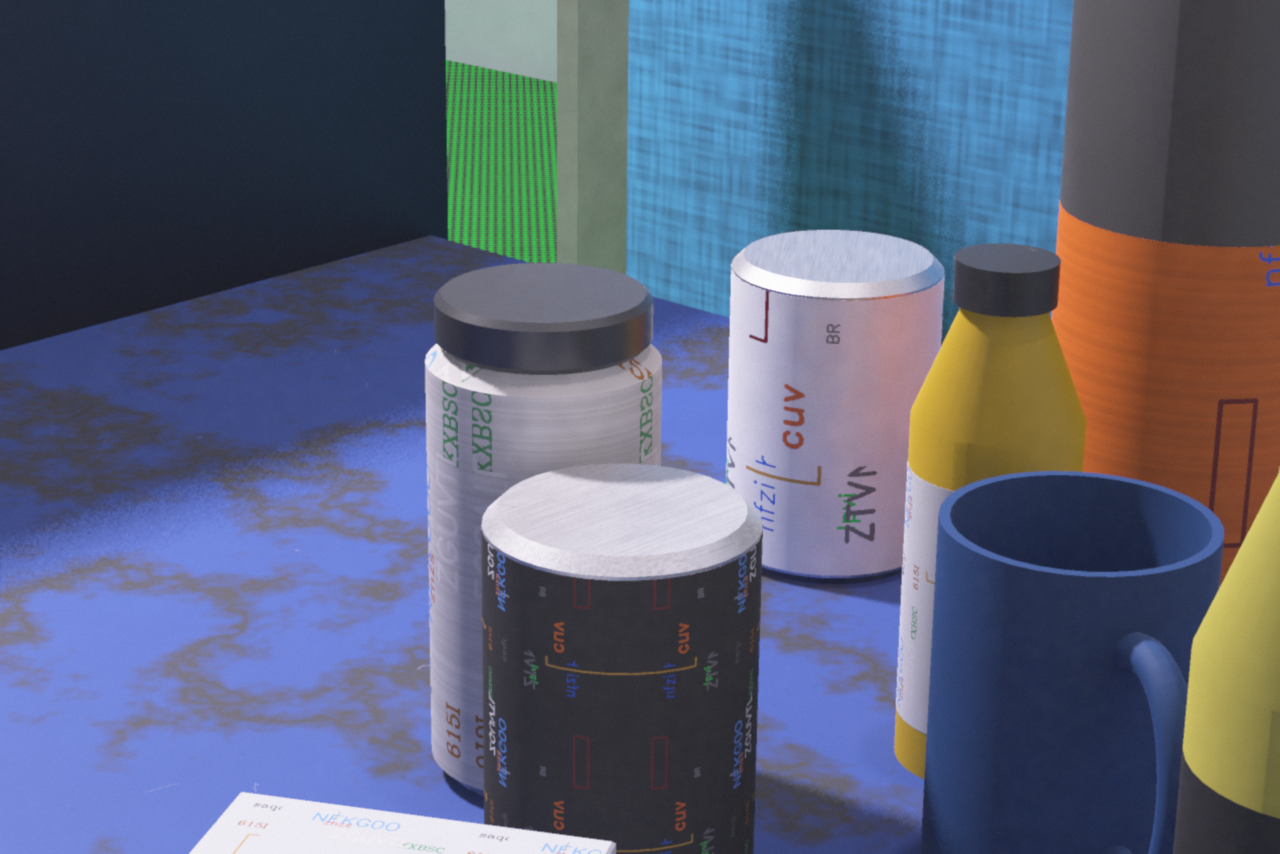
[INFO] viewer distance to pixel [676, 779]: 69 cm.
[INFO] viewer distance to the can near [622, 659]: 68 cm.
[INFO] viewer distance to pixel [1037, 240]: 130 cm.
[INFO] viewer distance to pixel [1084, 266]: 81 cm.
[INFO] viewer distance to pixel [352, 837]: 63 cm.
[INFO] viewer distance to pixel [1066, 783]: 69 cm.
